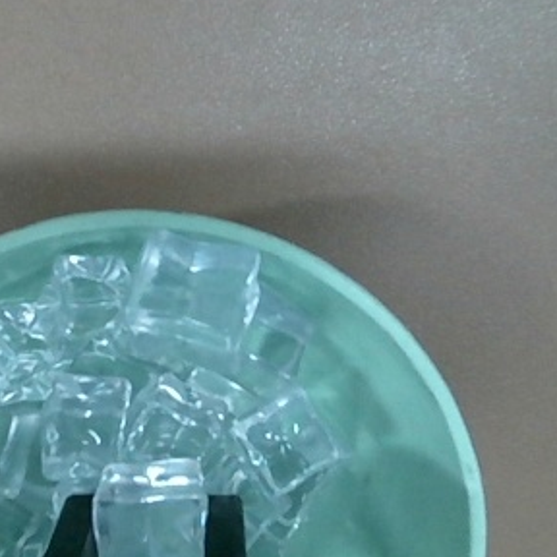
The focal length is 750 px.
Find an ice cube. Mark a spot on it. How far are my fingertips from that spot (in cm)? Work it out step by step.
Where the fingertips would meet: at (152, 538), depth ≈ 16.4 cm
Ice cube: at (147, 503), depth ≈ 14.6 cm
Ahead = object depth - fingertip depth = 14.6 - 16.4 = -1.8 cm
Right of the fingertips ≈ 0.0 cm
Down from the fingertips ≈ -1.3 cm
Straight-line distance = √(ahead² + right² + down²) = √((-1.8)² + 0.0² + (-1.3)²) = 2.2 cm
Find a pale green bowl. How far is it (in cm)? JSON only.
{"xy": [397, 525], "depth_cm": 16.4}
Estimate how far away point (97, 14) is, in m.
0.18
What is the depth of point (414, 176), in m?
0.18
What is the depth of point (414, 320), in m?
0.19
